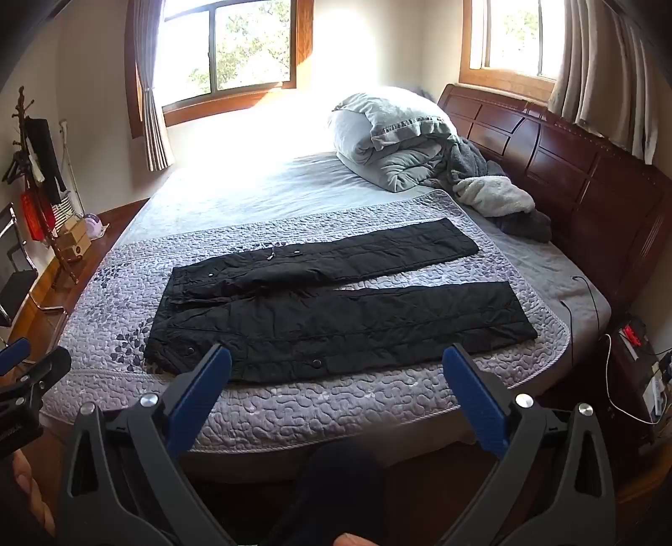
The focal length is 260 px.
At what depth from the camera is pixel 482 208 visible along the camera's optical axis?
92.9 centimetres

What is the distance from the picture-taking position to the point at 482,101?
1173 millimetres

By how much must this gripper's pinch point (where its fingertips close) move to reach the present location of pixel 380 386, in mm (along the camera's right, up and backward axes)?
(80, -175, -325)

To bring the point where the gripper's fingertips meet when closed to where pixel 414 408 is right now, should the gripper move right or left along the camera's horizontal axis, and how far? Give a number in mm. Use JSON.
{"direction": "right", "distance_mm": 142}

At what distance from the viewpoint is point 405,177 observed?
3.687ft

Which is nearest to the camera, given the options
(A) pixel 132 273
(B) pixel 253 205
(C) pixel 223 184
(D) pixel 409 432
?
(D) pixel 409 432

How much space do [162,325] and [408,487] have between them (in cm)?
83.0

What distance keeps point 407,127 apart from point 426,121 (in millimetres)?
107

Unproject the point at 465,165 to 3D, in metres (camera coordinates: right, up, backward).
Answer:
(0.604, 0.518, -1.031)

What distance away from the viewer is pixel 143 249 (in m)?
0.787

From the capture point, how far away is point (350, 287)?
0.645 m

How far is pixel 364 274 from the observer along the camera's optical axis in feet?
2.192

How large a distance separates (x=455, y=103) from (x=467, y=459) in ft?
6.786

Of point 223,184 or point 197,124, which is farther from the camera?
point 197,124

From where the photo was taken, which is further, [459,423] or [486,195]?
[486,195]

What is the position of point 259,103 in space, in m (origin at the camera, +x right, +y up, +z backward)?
(-0.654, 1.433, -1.741)

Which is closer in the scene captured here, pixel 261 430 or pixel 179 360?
pixel 261 430

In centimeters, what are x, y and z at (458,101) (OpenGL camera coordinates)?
(86.2, 123.3, -137.9)

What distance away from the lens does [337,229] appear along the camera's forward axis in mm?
876

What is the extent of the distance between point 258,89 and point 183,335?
7.072ft

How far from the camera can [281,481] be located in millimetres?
432

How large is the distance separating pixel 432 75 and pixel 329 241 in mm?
2035

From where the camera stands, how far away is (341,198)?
3.515 ft

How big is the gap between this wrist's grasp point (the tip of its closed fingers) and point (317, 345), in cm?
40.1

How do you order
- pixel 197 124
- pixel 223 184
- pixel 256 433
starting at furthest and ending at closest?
pixel 197 124 → pixel 223 184 → pixel 256 433

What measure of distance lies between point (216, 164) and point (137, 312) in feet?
4.274

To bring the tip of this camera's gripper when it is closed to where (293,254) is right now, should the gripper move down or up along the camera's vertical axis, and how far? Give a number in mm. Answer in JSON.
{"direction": "up", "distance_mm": 95}
